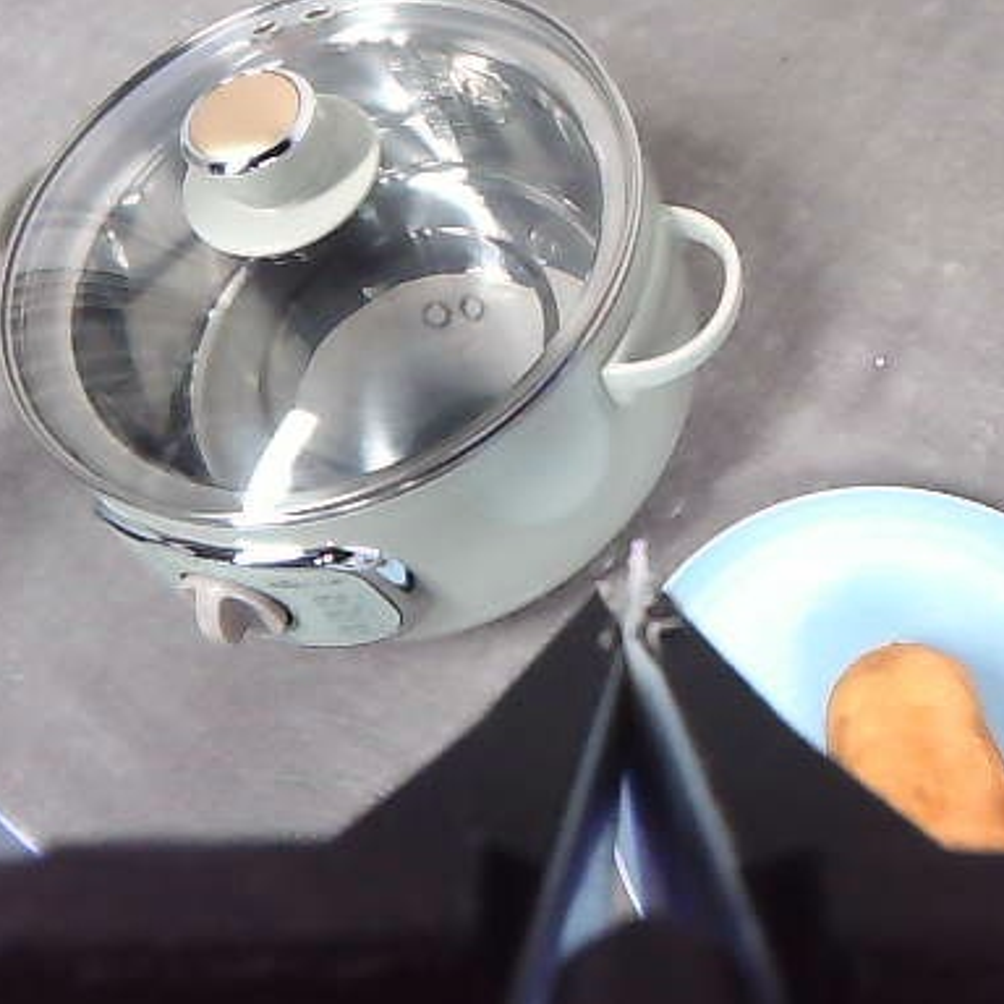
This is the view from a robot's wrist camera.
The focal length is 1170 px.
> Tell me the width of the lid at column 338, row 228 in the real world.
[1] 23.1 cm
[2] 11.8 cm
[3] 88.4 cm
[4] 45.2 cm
1
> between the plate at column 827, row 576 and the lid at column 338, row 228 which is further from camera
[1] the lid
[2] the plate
2
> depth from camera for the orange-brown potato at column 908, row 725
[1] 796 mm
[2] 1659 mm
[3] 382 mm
3
